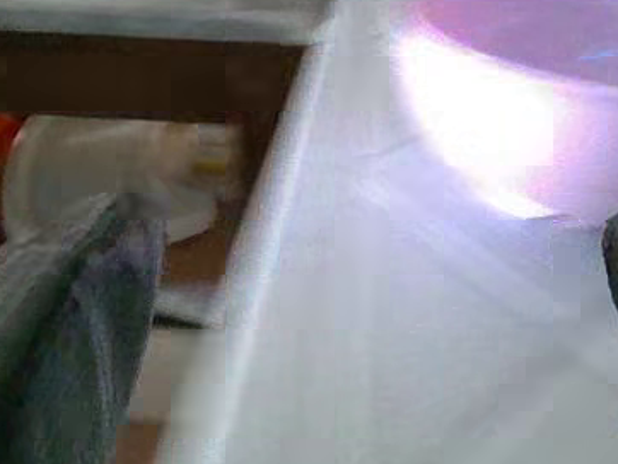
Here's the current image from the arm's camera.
In this image, the depth of point x=21, y=260 is roughly 0.075 metres.
The distance from the camera to point x=475, y=347 comes out to 0.186 metres.
The camera sees point x=50, y=234 at a depth of 0.081 metres.
Point x=26, y=326 lies at roughly 0.066 metres from the camera.
For point x=352, y=188 versus point x=586, y=118, closer to the camera is point x=586, y=118.
Looking through the camera, point x=579, y=224 is about 0.233 metres away.
From point x=586, y=118 to point x=26, y=326 it is 0.153 metres.
A string stretched from point x=352, y=188 to point x=579, y=224 would measure 0.081 metres.
